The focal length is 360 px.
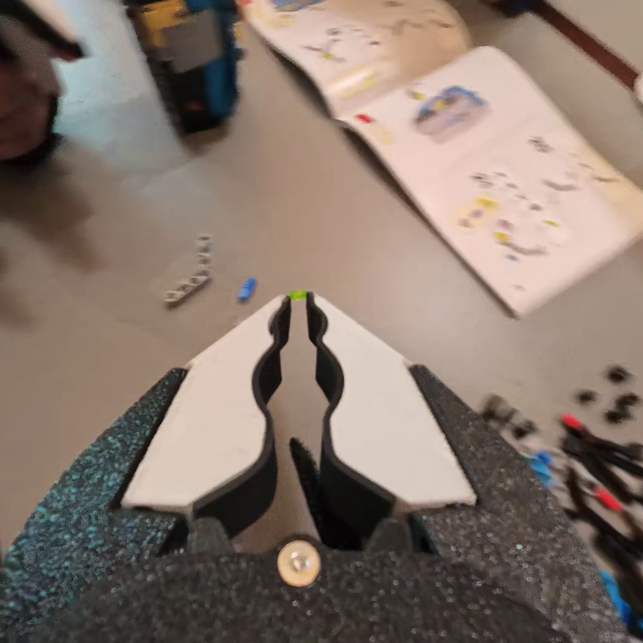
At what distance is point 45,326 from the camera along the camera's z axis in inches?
8.21

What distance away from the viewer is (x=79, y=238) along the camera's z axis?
0.232 m

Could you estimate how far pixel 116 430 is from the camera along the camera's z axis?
74 mm

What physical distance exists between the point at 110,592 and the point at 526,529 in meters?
0.064

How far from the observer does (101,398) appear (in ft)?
0.637

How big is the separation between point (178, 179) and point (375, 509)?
255 mm

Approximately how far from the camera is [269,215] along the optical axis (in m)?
0.243

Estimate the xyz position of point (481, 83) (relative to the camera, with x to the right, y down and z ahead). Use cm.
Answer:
(11.2, -16.9, 27.0)

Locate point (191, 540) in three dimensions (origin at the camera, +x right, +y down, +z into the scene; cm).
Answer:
(-2.1, 3.5, 5.5)

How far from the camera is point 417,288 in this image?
226 millimetres

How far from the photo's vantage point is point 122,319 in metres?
0.212

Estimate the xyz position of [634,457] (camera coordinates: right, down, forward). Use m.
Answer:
(0.157, 0.070, 0.188)

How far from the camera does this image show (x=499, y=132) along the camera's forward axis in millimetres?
261

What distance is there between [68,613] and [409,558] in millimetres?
47

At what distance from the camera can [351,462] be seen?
0.229 ft

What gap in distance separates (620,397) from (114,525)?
24.3 cm
